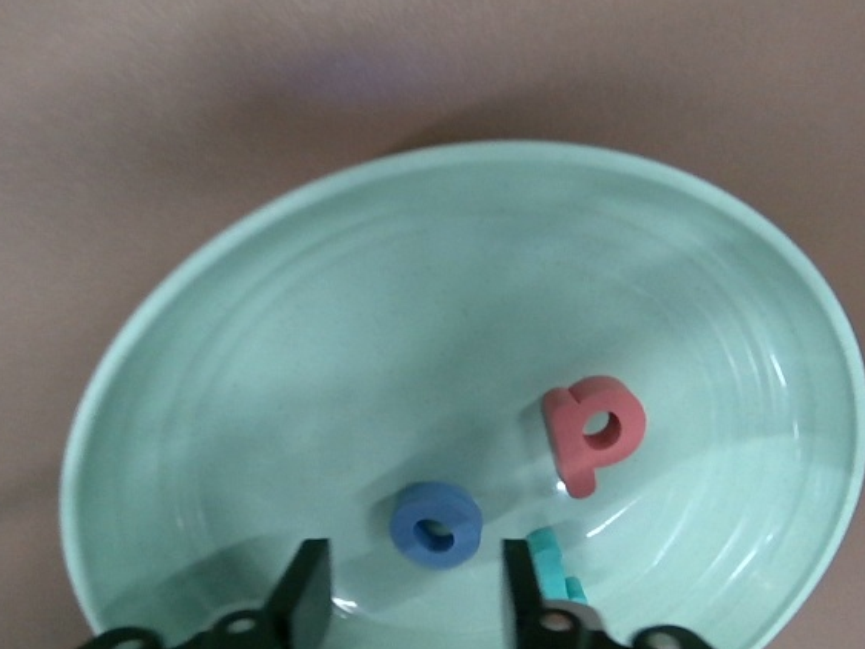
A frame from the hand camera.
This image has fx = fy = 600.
Q: How far back from the lens is the pale green plate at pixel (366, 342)?
A: roughly 145 mm
Q: Quick one: lateral offset from the jaws to the pale green plate?
A: 10 mm left
Q: In the image, to point at the pale green plate, up or down for the end effector?
A: up
